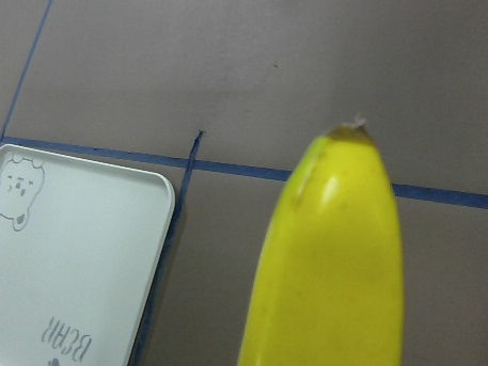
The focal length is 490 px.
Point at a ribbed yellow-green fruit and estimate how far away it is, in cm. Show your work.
Location: (323, 339)
Edge pixels: (259, 261), (402, 268)
Apparent size = sqrt((402 - 259)^2 + (268 - 261)^2) = 143 px
Real size ≈ 3.9 cm
Distance from the camera = focal length * real size / apparent size = 490 * 3.9 / 143 = 13.4 cm
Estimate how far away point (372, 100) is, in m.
0.422
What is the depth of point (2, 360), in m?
0.587
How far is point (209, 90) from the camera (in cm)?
53.8
